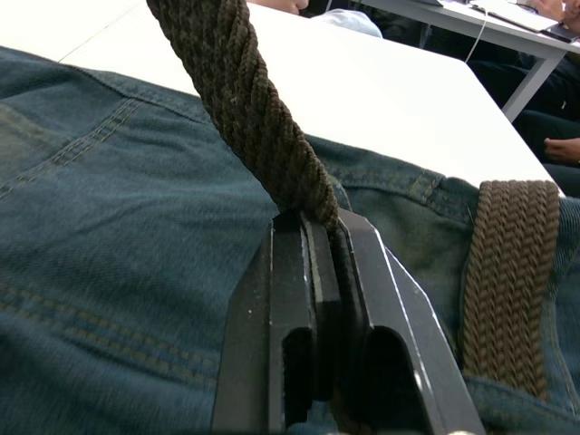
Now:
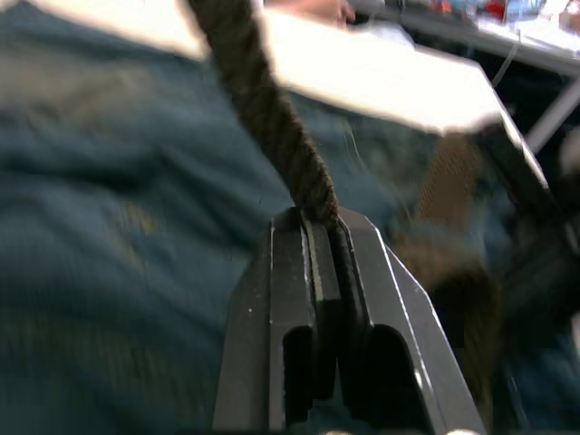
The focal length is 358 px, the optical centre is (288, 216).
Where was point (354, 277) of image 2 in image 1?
on the gripper
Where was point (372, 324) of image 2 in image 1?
on the gripper
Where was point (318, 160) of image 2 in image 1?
on the gripper
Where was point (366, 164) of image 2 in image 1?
hidden
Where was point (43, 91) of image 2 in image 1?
out of view
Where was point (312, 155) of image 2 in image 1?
on the gripper
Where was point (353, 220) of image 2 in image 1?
on the gripper
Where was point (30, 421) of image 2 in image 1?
out of view
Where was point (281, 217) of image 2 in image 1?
on the gripper
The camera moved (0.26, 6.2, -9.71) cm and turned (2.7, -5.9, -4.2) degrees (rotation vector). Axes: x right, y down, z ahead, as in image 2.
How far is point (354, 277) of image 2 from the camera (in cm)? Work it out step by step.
Match in image 1: it moves with the camera, so can't triangulate
Depth by eye ~ 6.4 cm
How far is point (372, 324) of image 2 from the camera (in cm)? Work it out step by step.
Match in image 1: it moves with the camera, so can't triangulate
Depth by eye ~ 5.7 cm
